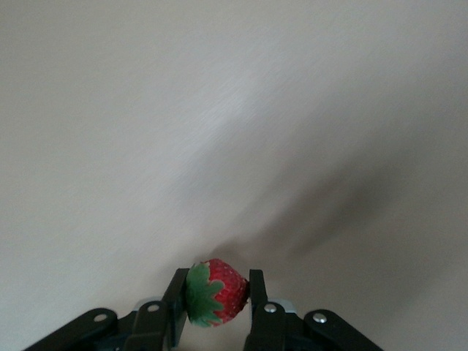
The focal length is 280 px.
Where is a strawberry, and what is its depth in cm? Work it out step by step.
Pixel: (216, 294)
Edge pixels: (217, 259), (217, 325)
Span in pixels = 325 - 259 = 66 px
Real span ~ 3.2 cm
Depth = focal length * real span / span in pixels = 280 * 3.2 / 66 = 13.6 cm
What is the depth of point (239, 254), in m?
0.176
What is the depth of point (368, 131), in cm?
16.0
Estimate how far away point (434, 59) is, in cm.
15.3
